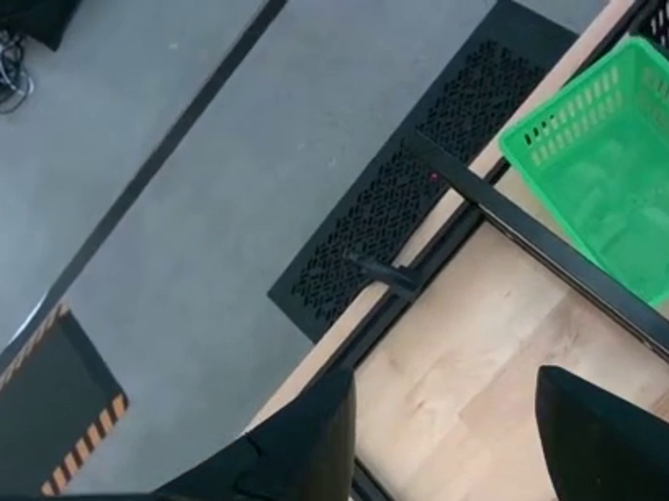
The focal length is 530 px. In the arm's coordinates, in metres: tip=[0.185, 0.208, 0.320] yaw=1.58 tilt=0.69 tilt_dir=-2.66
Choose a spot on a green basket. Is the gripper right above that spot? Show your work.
Green basket: at (653, 164)
Spot straight below the gripper: (560, 424)
Offset right in the image ≈ 0.082 m
Offset up in the image ≈ 0.182 m
Image right, in the arm's axes = (cos(yaw), sin(yaw)) = (cos(1.58), sin(1.58)) = (-0.009, 1.000)
Image up, in the arm's axes = (-sin(yaw), cos(yaw)) = (-1.000, -0.009)
Move = offset right · image right + offset up · image up = 0.082 · (-0.009, 1.000) + 0.182 · (-1.000, -0.009) = (-0.183, 0.080) m
New position = tip + move = (0.185, 0.208) + (-0.183, 0.080) = (0.002, 0.288) m
Distance to move = √((-0.183)² + 0.080²) = 0.200 m
Lined up (within 0.02 m)? 0.200 ≥ 0.02, so no
